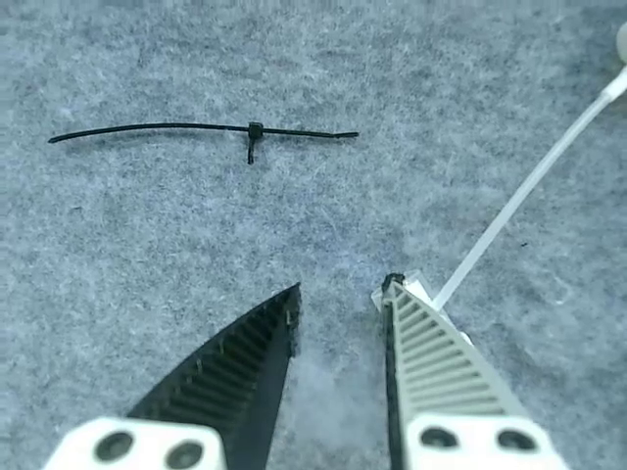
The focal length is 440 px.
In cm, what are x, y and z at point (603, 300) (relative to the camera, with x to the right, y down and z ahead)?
(9.1, 2.0, 13.9)

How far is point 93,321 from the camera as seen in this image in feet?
0.548

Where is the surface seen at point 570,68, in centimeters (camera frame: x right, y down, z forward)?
(7.9, -5.1, 13.6)

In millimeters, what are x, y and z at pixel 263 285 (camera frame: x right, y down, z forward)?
(-18, 18, 156)

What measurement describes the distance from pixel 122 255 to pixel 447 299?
116mm

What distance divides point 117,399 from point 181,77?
4.78 inches

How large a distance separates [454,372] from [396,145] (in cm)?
7.9

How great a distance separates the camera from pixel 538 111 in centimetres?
13.8

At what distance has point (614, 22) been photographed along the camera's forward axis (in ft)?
0.437

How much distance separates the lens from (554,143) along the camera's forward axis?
138 millimetres

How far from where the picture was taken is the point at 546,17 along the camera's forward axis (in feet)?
0.446

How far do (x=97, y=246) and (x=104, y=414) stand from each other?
6.5cm

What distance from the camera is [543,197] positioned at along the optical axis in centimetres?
14.0

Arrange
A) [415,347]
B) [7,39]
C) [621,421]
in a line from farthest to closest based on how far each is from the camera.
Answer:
[7,39] > [621,421] > [415,347]

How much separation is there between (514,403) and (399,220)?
0.074 m

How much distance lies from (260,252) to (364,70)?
0.070 metres

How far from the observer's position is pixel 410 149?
14.5cm

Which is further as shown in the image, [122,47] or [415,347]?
[122,47]

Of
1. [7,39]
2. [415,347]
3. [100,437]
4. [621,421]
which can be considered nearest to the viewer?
[100,437]

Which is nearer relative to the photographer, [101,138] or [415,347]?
[415,347]

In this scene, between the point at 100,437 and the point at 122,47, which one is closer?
the point at 100,437

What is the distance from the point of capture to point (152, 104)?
157 mm

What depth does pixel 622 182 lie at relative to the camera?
0.447ft
